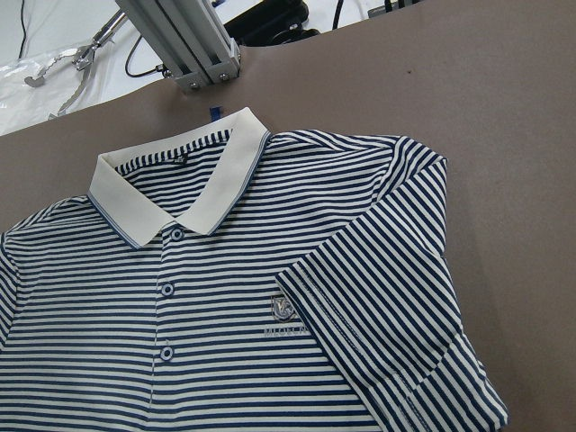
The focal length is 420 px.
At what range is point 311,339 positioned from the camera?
29.7cm

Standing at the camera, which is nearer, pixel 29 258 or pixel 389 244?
pixel 389 244

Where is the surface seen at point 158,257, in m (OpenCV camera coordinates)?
(-0.114, 0.038, 0.365)

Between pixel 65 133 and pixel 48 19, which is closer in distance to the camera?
pixel 65 133

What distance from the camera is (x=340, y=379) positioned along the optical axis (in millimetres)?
280

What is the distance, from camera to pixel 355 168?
337 millimetres

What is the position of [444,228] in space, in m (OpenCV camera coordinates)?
(0.107, 0.009, 0.288)

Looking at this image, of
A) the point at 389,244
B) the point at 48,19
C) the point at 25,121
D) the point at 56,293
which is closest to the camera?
the point at 389,244

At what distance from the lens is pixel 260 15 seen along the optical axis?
0.504 meters

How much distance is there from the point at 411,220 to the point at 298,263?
8.9 cm

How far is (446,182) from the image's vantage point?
12.50 inches

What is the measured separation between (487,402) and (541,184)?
0.154m

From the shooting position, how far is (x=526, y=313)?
26.5cm

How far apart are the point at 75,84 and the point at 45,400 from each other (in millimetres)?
516

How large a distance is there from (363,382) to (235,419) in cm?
9.3

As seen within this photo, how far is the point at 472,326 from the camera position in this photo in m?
0.274

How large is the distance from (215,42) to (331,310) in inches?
10.22

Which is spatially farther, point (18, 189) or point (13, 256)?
point (18, 189)

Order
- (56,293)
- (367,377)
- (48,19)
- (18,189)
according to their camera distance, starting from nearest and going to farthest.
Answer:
(367,377) → (56,293) → (18,189) → (48,19)

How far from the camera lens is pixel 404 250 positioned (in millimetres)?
289

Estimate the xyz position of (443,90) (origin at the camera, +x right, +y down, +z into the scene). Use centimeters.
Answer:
(12.9, -10.4, 34.8)

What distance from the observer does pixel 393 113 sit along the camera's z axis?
354 mm

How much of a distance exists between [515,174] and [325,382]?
201 mm
